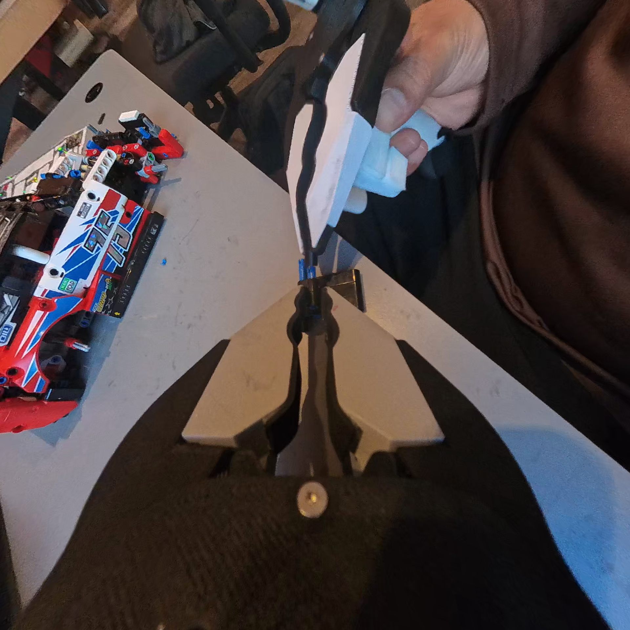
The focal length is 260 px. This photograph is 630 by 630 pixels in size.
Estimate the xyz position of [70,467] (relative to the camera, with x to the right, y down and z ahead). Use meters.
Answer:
(-0.181, 0.113, 0.196)

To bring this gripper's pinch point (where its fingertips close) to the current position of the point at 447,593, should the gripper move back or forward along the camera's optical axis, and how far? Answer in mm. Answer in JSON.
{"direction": "back", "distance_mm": 113}

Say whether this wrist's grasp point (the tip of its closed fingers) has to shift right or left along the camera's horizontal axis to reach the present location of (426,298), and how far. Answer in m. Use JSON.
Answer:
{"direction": "right", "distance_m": 0.097}

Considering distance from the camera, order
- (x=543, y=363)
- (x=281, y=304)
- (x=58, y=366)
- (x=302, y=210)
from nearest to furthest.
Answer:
(x=281, y=304), (x=302, y=210), (x=543, y=363), (x=58, y=366)

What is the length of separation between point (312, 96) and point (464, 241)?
0.520 feet

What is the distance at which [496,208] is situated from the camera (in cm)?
20.0

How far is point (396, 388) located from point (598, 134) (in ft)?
0.521

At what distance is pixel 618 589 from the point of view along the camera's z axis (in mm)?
92

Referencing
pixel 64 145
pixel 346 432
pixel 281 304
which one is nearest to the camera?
pixel 346 432

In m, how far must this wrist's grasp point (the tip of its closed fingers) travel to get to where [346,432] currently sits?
0.094

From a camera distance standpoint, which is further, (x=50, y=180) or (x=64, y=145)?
(x=64, y=145)

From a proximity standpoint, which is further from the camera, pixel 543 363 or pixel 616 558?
pixel 543 363

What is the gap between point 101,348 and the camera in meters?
0.220

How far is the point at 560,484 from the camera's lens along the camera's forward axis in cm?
10.4

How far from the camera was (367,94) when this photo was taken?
0.394 feet

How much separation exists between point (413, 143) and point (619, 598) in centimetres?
23.0

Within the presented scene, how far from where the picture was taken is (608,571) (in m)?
0.094

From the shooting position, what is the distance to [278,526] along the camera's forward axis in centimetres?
4.6

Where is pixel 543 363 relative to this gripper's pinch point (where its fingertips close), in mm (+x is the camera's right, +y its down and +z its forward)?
(164, 49, 37)

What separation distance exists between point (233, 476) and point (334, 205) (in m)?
0.119

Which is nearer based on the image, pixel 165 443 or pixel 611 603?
pixel 165 443

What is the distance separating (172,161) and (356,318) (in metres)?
0.264

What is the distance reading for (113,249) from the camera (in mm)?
215

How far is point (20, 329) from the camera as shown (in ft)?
0.596

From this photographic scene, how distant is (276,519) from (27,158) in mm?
602

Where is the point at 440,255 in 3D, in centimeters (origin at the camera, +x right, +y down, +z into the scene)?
(11.0, -5.2, 23.1)

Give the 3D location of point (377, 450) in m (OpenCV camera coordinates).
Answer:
(0.015, 0.033, 0.065)
